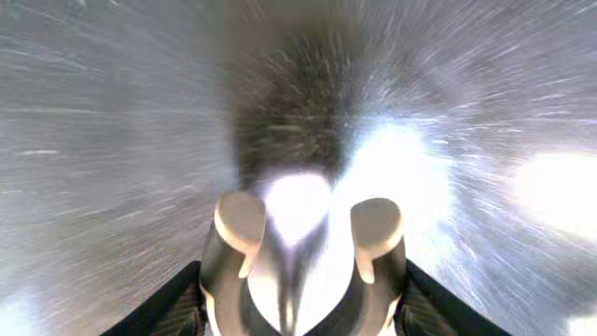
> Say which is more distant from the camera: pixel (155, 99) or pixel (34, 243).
pixel (34, 243)
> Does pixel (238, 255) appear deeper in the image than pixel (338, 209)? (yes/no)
no
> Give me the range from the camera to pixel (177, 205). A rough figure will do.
~115 mm
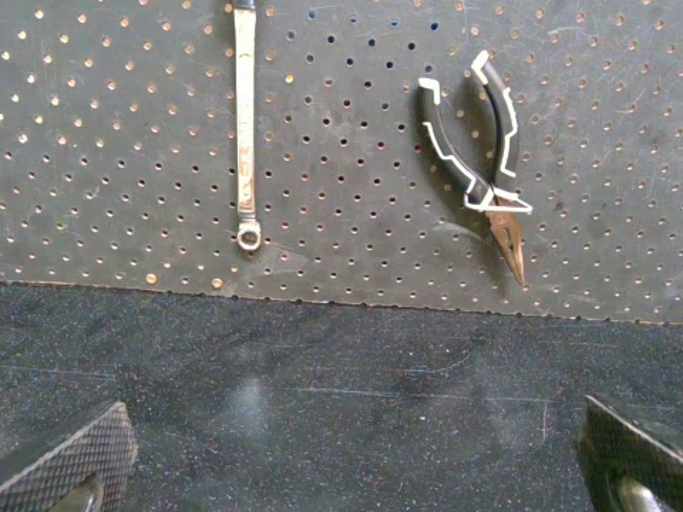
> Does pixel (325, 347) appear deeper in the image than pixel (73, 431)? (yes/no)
yes
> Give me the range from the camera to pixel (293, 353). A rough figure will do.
~331 mm
